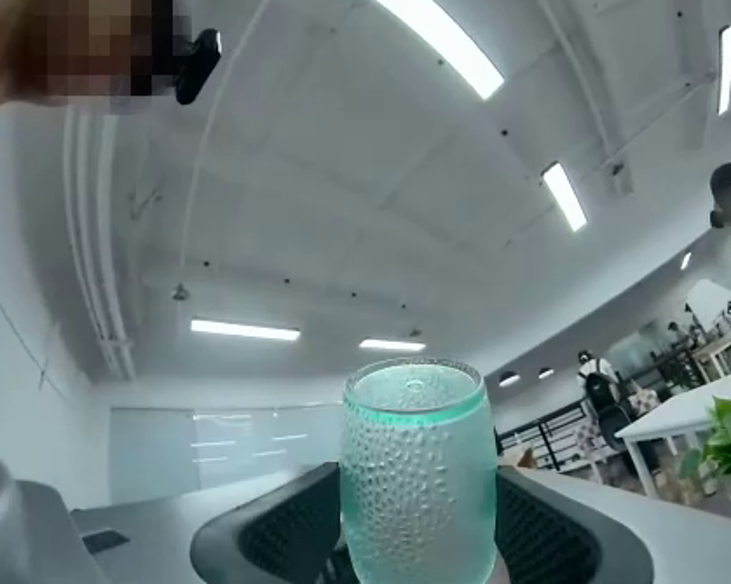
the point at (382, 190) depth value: 3.0 metres
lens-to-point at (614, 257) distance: 2.9 metres
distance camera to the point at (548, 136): 2.5 metres
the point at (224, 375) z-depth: 3.5 metres
